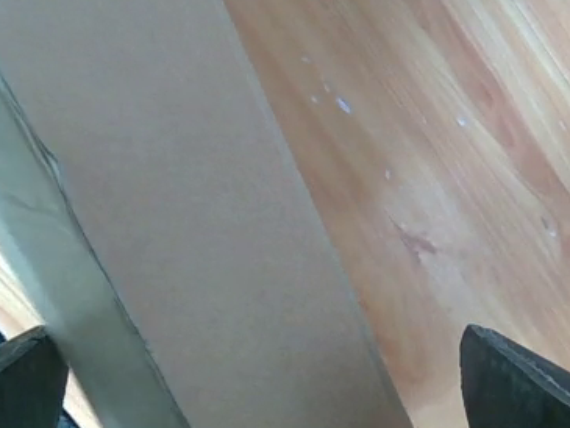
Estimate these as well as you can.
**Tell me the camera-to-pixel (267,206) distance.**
Approx. 13.3 centimetres

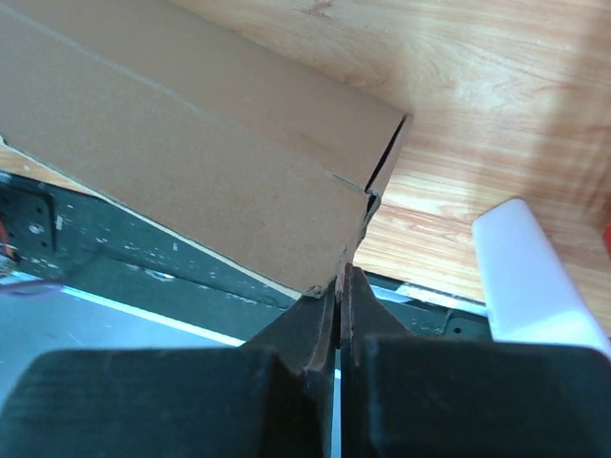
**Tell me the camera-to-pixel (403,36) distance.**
Approx. 28.9 centimetres

